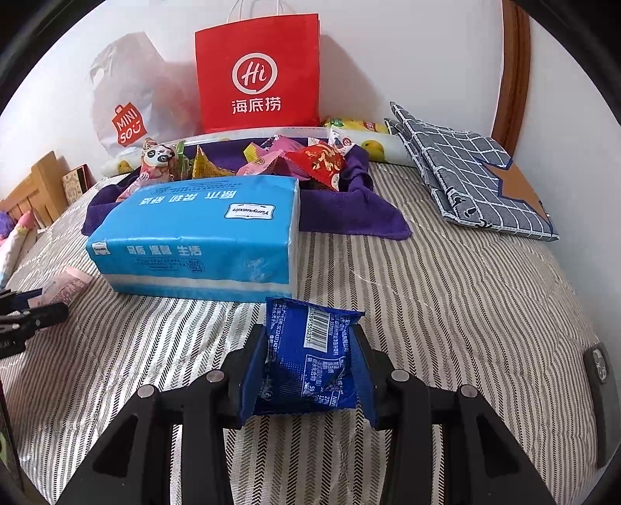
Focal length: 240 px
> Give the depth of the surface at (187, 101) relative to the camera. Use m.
Its depth is about 0.370 metres.
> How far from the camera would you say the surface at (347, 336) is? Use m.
Close to 0.113 metres.
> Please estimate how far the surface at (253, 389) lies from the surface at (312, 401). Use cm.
Somewhere around 3.1 centimetres.
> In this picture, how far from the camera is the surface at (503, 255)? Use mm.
201 millimetres, roughly.
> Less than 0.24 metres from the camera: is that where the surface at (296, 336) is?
Yes
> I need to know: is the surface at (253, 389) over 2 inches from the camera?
Yes
